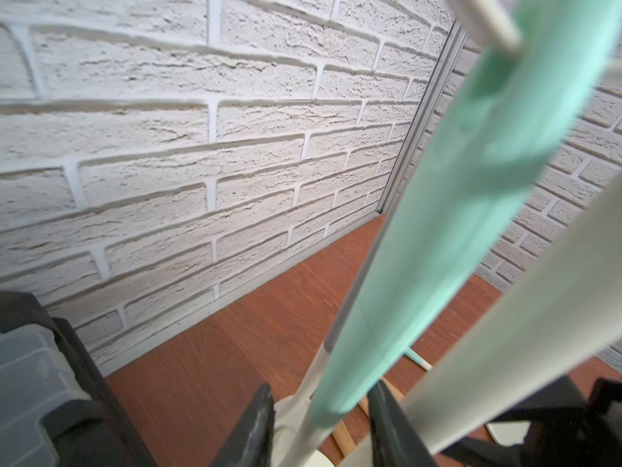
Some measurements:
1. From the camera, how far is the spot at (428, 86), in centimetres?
62.2 centimetres
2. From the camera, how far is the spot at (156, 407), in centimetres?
33.3 centimetres
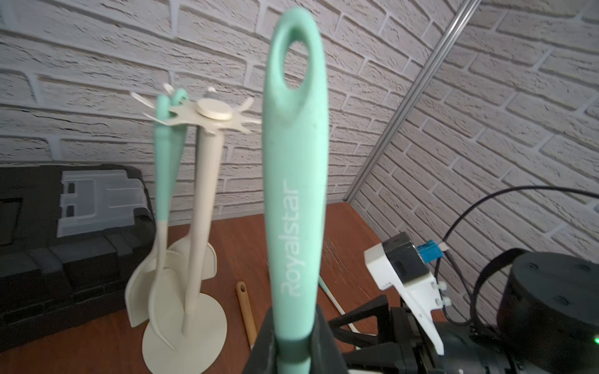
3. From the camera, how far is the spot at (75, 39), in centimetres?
29.4 centimetres
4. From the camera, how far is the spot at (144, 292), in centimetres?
27.6 centimetres
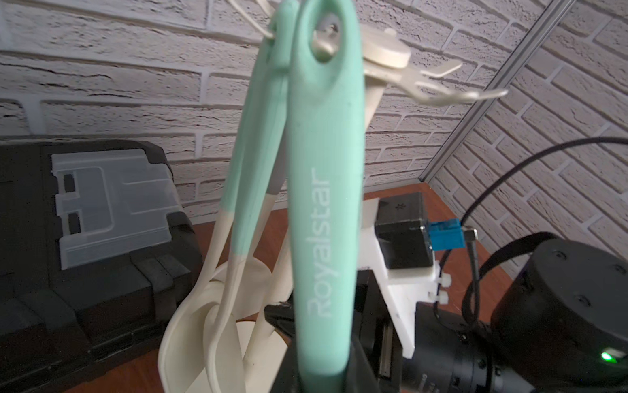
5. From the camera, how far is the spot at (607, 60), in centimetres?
52.3 centimetres
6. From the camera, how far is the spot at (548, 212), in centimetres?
64.3 centimetres
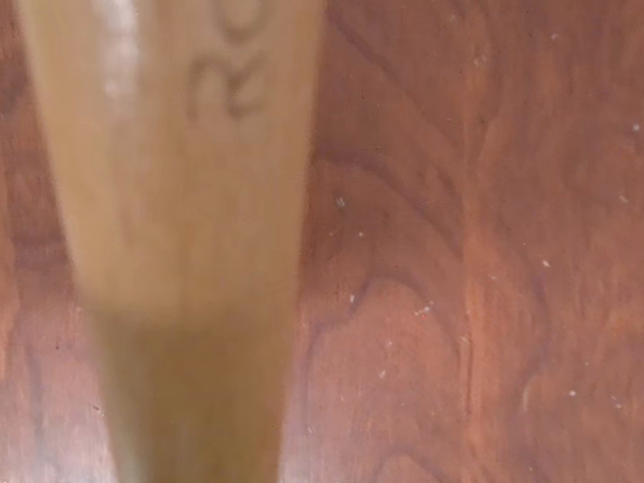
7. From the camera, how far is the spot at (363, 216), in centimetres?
14.4 centimetres
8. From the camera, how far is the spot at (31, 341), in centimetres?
12.9 centimetres
